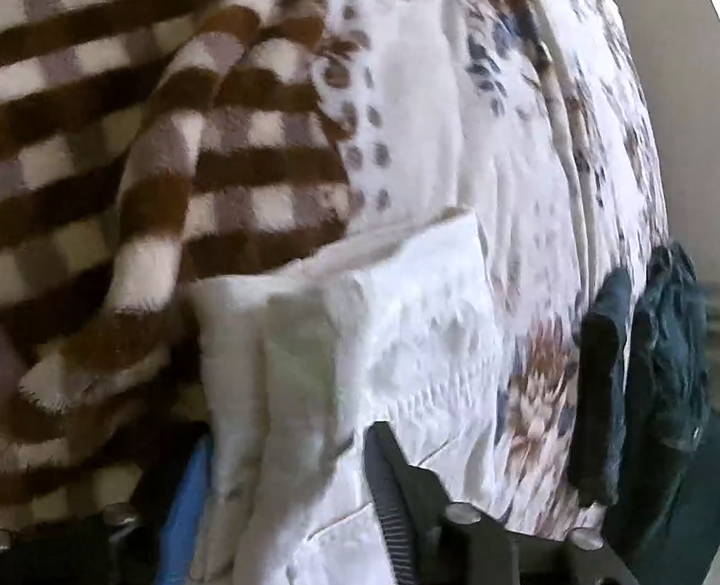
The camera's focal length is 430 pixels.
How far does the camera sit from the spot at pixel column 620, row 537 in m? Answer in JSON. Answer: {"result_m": 0.804}
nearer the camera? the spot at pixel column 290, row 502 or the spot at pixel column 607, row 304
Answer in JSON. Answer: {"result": "spot at pixel column 290, row 502"}
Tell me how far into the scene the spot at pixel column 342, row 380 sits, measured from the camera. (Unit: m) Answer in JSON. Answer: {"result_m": 0.147}
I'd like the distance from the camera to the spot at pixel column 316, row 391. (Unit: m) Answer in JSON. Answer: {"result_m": 0.145}
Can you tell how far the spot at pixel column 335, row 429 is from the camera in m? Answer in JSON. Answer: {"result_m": 0.147}
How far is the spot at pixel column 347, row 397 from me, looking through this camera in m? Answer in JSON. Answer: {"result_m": 0.148}
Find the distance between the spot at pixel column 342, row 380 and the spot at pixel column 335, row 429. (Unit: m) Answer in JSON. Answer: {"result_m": 0.018}
